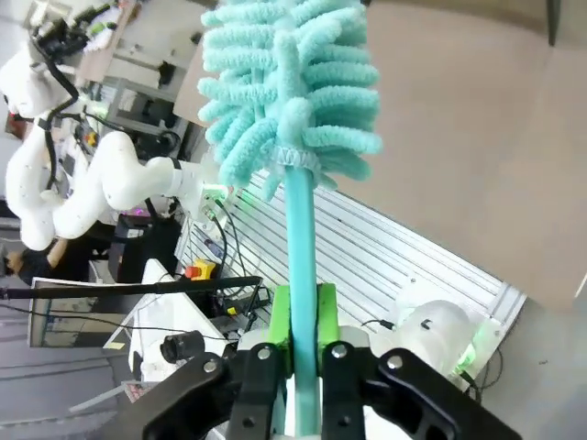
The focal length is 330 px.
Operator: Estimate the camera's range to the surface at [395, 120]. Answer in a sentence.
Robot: The surface at [395, 120] sits about 55.7 centimeters away.
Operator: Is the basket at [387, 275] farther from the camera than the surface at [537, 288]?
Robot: The camera can't see the basket from here.
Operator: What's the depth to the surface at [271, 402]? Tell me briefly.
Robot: Depth: 8.1 centimeters.
